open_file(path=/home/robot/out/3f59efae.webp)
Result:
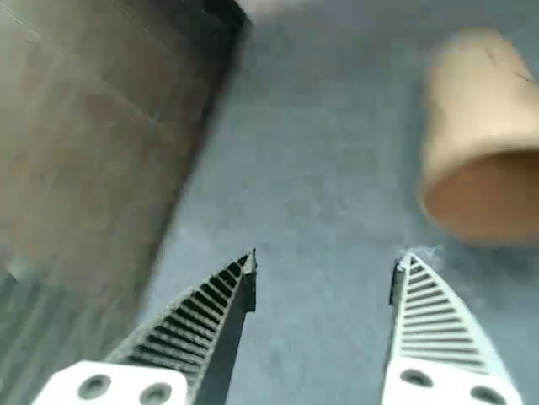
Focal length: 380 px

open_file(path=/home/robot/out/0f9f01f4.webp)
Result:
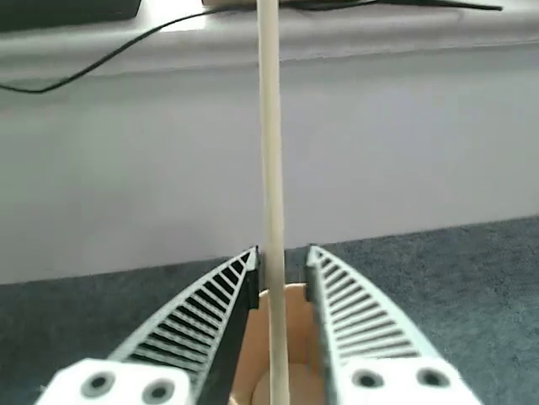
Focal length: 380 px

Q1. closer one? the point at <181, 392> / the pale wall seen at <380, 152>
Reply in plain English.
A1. Of the point at <181, 392> and the pale wall seen at <380, 152>, the shallower in depth is the point at <181, 392>.

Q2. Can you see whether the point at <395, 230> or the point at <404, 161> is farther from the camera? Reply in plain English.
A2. Looking at the point at <395, 230> and the point at <404, 161>, the one further back is the point at <395, 230>.

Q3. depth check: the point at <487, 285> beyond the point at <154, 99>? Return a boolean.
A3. True

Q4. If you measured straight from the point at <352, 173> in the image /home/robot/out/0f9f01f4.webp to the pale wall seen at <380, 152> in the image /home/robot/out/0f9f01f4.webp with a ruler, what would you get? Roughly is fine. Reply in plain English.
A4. The direct distance between the point at <352, 173> in the image /home/robot/out/0f9f01f4.webp and the pale wall seen at <380, 152> in the image /home/robot/out/0f9f01f4.webp works out to 3 centimeters.

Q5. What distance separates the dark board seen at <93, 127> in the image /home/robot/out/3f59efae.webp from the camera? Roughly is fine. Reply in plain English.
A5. From the lens, the dark board seen at <93, 127> in the image /home/robot/out/3f59efae.webp is about 39 centimeters away.

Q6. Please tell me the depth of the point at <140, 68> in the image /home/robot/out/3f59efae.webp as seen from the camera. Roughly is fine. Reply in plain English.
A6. Relative to the camera, the point at <140, 68> in the image /home/robot/out/3f59efae.webp sits at a depth of 42 centimeters.

